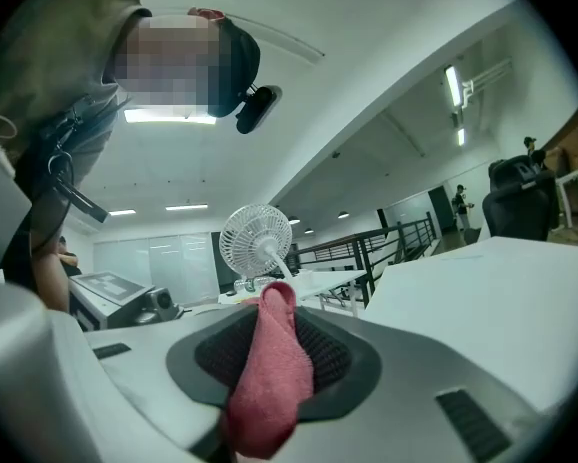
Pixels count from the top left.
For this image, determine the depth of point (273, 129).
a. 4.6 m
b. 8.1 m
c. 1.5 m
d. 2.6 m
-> d. 2.6 m
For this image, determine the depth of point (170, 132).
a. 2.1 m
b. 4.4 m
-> a. 2.1 m
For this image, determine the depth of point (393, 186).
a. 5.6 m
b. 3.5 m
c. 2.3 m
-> a. 5.6 m
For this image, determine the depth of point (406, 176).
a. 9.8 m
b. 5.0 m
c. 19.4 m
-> b. 5.0 m
